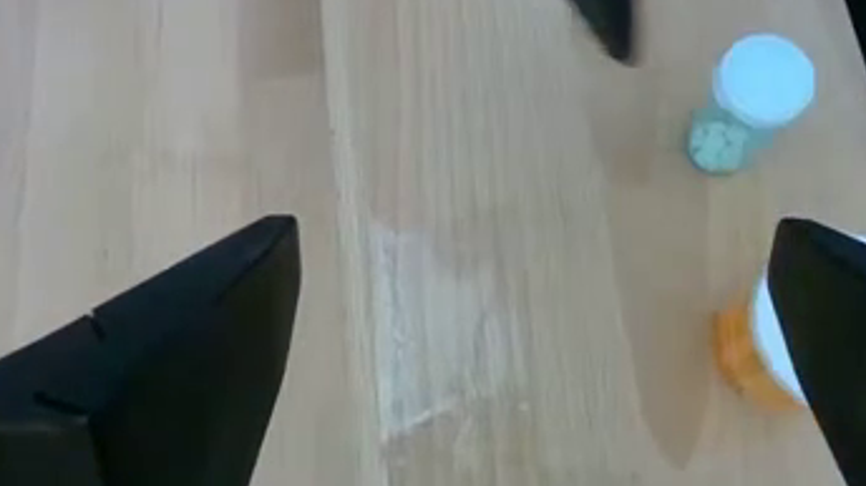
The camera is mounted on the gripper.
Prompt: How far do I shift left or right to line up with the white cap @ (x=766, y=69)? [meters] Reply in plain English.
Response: The left/right displacement of the white cap @ (x=766, y=69) relative to the tool tip is 0.077m right.

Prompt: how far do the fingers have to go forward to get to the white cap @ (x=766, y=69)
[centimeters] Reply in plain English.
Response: Depth-wise, along the approach, the white cap @ (x=766, y=69) lies in front of the fingers by 12.8cm.

